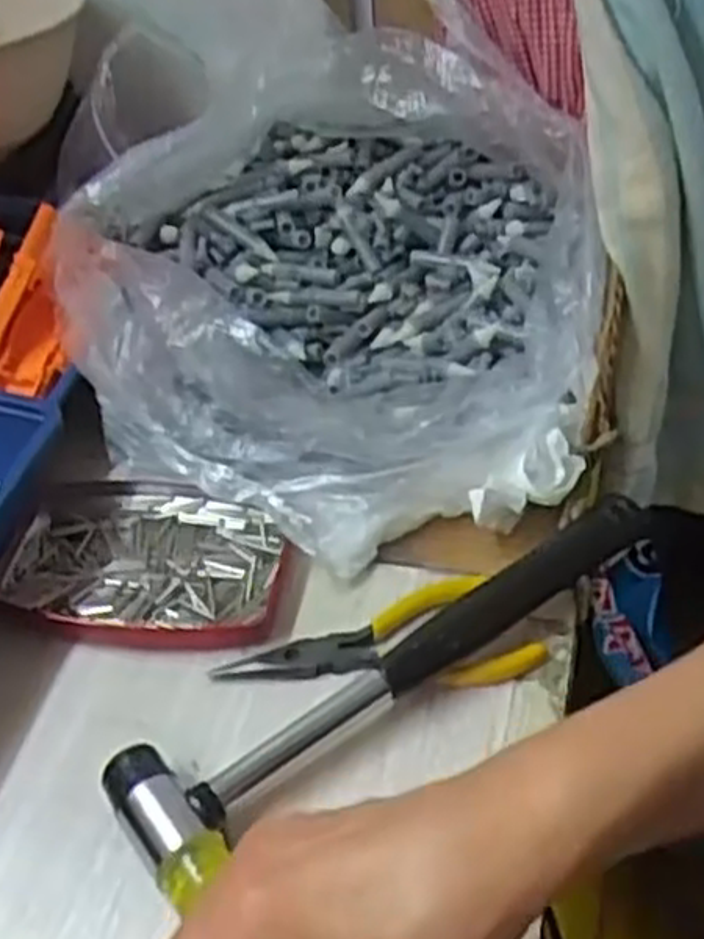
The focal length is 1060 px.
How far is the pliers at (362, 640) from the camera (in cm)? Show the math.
Edges: (207, 672), (544, 659)
Physical size across the line of sight ≈ 13.1 cm
Apparent size = √((544 - 207)² + (672 - 659)²) = 337 px
Depth = focal length · physical size / apparent size = 1060 · 13.1 / 337 = 41.2 cm
